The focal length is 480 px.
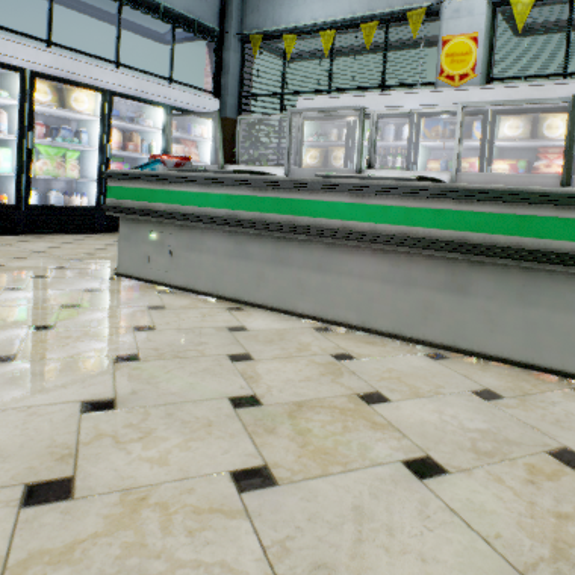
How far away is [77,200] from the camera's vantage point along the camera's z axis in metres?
6.89

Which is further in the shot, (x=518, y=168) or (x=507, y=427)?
(x=518, y=168)

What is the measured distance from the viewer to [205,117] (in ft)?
26.4

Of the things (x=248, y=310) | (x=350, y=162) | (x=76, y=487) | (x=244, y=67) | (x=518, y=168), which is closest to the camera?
(x=76, y=487)

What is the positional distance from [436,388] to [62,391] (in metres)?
1.29

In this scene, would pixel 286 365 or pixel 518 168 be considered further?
pixel 518 168

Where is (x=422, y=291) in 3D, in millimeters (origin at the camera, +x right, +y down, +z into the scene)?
(678, 10, 2356)

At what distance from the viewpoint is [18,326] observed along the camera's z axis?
7.98 ft

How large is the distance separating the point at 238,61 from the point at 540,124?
21.0ft

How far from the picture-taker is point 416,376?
1.97 metres

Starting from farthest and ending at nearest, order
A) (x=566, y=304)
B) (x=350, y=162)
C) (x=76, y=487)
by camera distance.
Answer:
(x=350, y=162) > (x=566, y=304) > (x=76, y=487)

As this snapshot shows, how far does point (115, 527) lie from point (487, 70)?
7.62m

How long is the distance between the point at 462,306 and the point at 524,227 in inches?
18.9

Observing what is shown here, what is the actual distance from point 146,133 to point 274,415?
23.8ft

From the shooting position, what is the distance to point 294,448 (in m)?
1.39

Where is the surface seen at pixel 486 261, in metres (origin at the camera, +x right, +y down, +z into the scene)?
(0.89, -0.12, 2.08)

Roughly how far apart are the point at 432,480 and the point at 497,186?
1312mm

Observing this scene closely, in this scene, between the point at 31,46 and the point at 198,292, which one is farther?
the point at 31,46

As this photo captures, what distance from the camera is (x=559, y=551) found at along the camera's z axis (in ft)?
3.31

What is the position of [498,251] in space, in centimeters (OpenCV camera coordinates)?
(92, -16, 201)

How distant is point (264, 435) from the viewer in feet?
4.80

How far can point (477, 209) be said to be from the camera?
207 cm

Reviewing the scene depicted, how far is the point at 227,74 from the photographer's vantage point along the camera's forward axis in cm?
949
